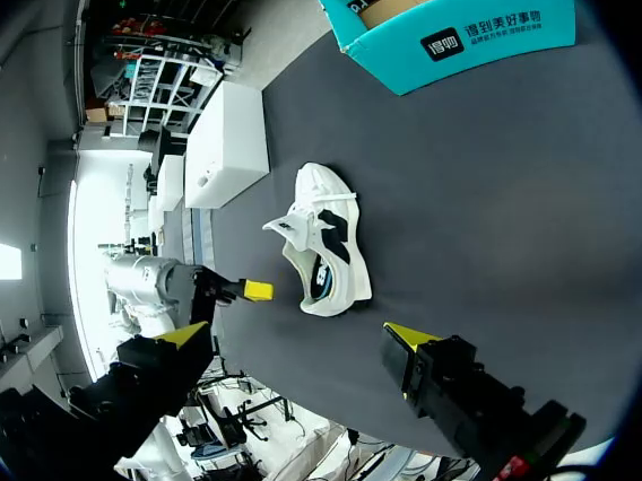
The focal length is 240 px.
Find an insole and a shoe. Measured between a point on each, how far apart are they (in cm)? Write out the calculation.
Insole: pixel (321, 278), depth ≈ 39.3 cm
Shoe: pixel (319, 225), depth ≈ 39.1 cm
Difference across the image ≈ 8.9 cm
Depth difference = 39.3 - 39.1 = 0.2 cm
Straight-line distance = sqrt(difference across the image^2 + depth difference^2) = sqrt(8.9^2 + 0.2^2) = 8.9 cm
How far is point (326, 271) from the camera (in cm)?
39.0
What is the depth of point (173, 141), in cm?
336.6
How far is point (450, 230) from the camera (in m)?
0.292
